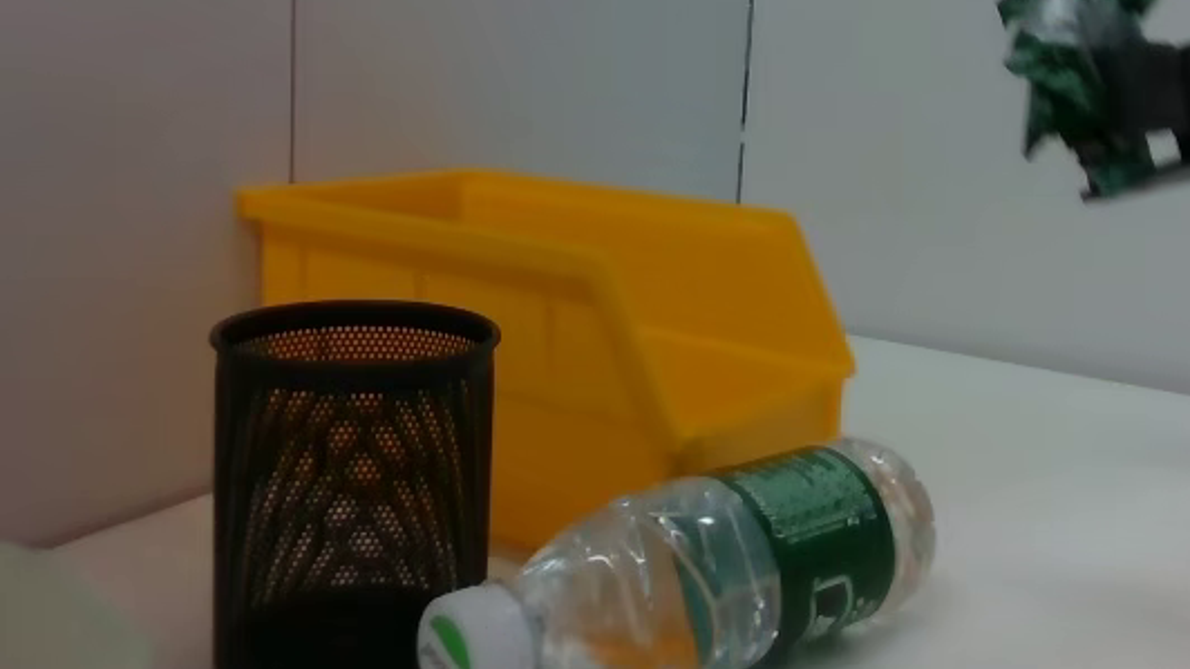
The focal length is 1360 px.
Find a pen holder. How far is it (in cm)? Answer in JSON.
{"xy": [354, 406], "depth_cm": 36.7}
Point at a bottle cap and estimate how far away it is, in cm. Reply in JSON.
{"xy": [475, 634], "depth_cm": 35.7}
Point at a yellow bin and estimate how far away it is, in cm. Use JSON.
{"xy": [674, 338], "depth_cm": 59.3}
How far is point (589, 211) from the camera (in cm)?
61.6
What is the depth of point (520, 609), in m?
0.367
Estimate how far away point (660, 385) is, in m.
0.459
